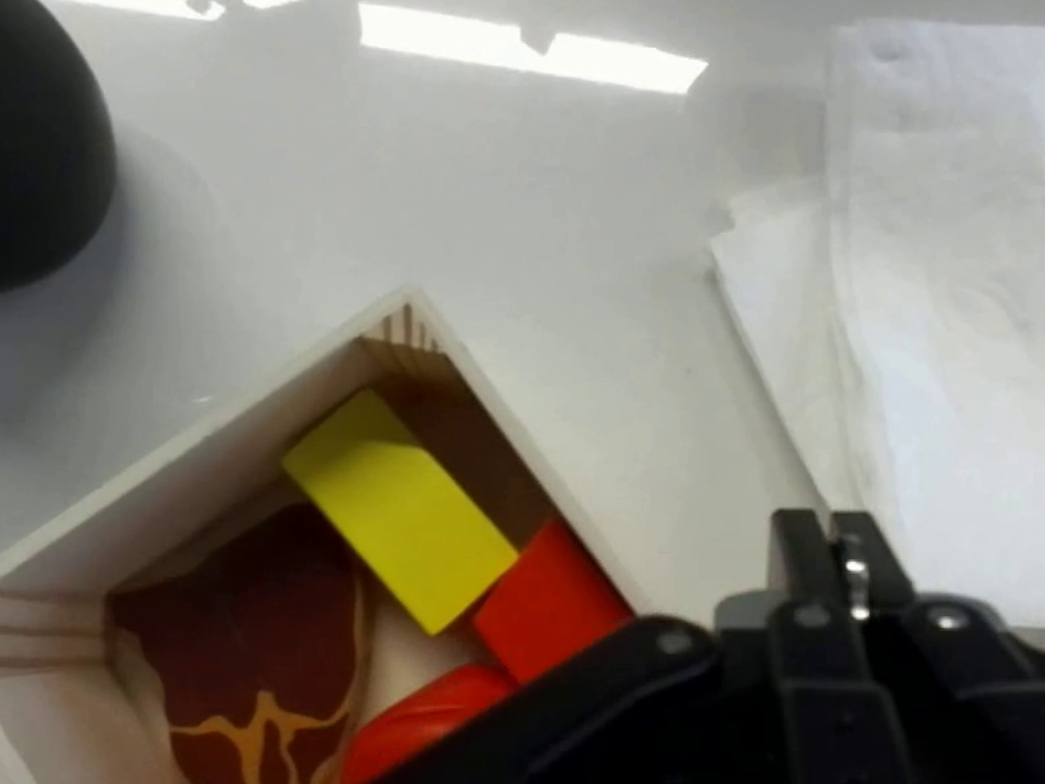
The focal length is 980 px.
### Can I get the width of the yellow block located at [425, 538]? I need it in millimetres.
30 millimetres.

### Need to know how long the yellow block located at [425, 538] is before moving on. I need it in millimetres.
60 millimetres.

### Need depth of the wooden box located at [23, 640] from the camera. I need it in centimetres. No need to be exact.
23 centimetres.

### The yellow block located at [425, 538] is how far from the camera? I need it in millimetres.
244 millimetres.

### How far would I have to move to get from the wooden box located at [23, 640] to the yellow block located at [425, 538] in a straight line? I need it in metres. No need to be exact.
0.09 metres.

